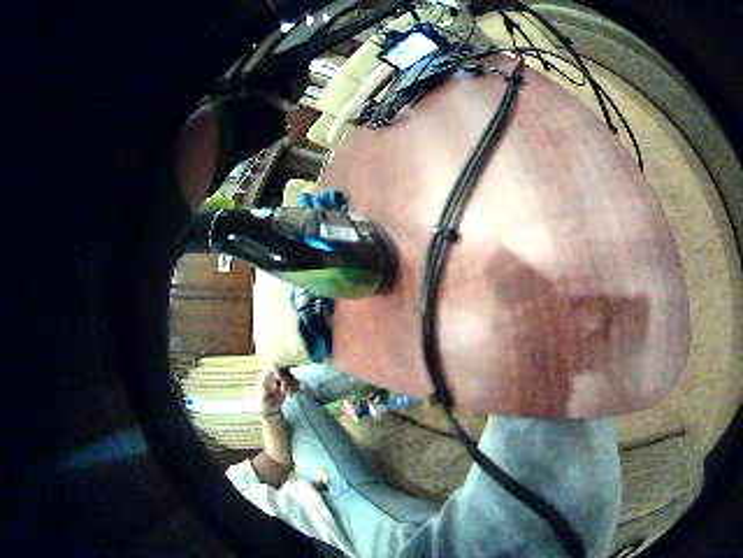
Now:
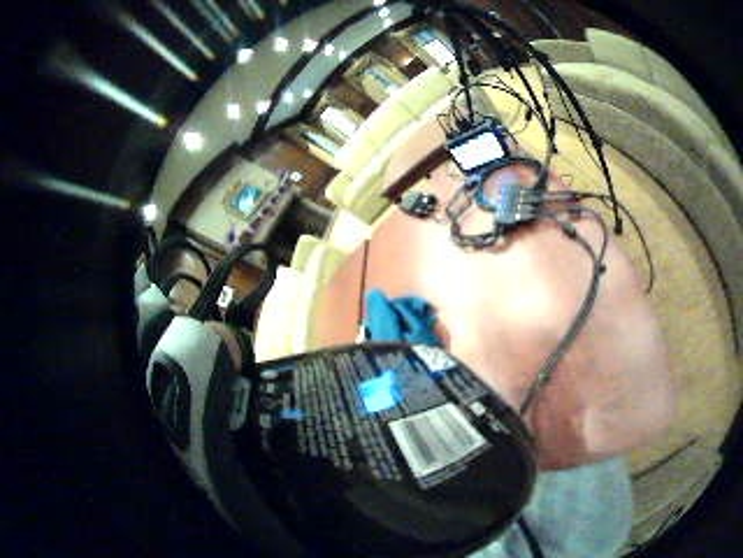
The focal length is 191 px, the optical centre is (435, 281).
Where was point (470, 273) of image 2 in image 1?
[378, 148]
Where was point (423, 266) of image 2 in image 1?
[352, 159]
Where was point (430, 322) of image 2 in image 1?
[343, 204]
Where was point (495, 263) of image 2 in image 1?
[399, 130]
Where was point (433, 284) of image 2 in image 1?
[353, 171]
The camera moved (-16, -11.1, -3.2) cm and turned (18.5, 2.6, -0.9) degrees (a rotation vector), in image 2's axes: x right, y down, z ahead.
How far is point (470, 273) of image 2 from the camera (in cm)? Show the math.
Match in image 1: (378, 148)
Lens distortion: too large to triangulate
Depth ≈ 32.8 cm
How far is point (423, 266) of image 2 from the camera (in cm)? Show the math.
Match in image 1: (352, 159)
Lens distortion: too large to triangulate
Depth ≈ 40.4 cm
